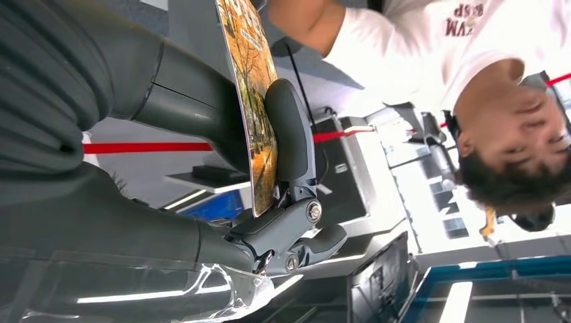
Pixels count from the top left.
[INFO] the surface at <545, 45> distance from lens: 71.1 cm
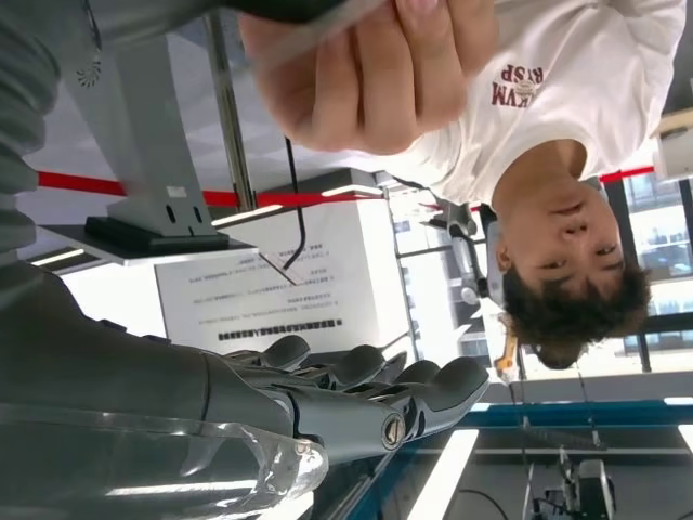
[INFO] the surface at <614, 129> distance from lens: 85.6 cm
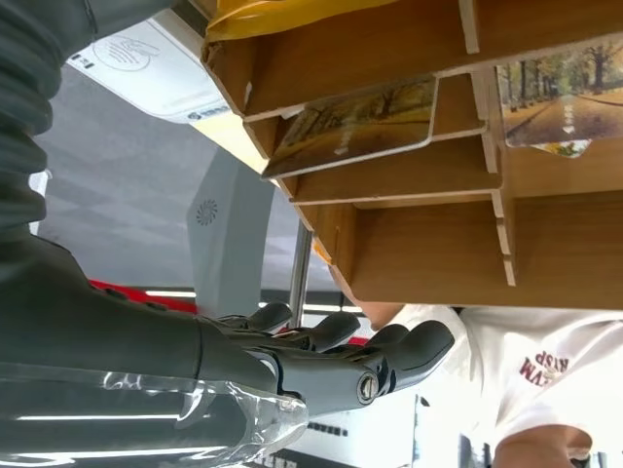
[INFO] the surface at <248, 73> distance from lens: 19.1 cm
